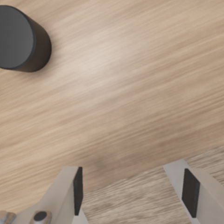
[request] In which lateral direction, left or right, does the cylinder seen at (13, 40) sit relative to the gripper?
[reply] left
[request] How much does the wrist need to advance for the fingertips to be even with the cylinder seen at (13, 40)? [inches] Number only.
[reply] 0.5
